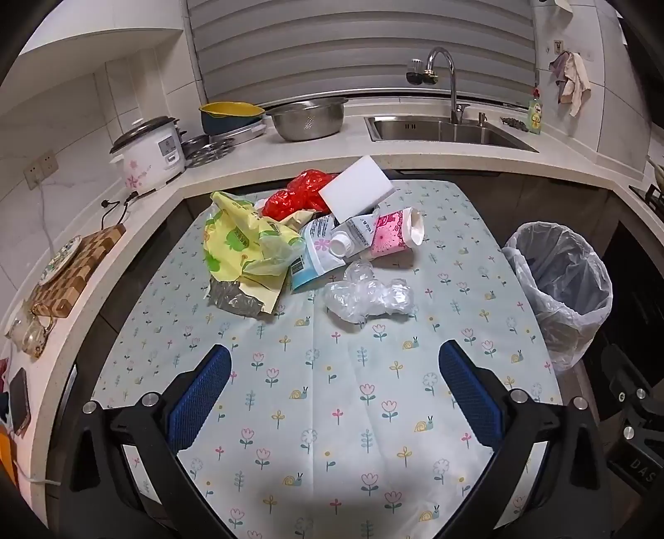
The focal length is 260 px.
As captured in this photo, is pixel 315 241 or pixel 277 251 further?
pixel 315 241

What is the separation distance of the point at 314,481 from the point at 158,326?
1.103 ft

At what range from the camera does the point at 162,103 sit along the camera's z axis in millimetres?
866

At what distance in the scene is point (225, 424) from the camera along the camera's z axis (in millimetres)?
228

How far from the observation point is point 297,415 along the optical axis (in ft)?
0.761

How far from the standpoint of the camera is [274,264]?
31.1cm

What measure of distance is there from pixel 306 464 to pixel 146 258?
1.838 ft

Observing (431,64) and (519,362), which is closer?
(519,362)

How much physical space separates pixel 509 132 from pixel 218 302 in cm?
114.2

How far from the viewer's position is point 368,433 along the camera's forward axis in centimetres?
20.9

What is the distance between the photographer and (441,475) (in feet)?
0.531

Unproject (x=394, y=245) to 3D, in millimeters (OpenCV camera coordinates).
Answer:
(82, -32, 331)

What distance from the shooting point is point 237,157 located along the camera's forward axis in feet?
2.353

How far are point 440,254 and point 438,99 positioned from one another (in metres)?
0.952

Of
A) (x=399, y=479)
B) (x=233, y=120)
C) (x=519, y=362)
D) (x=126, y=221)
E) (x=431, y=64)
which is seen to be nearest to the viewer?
(x=399, y=479)

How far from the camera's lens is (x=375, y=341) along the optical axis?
28.6 centimetres

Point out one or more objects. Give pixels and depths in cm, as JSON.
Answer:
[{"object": "tabletop", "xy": [332, 405], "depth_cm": 23.6}]

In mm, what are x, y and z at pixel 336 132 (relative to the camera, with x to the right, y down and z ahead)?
(11, -447, 753)
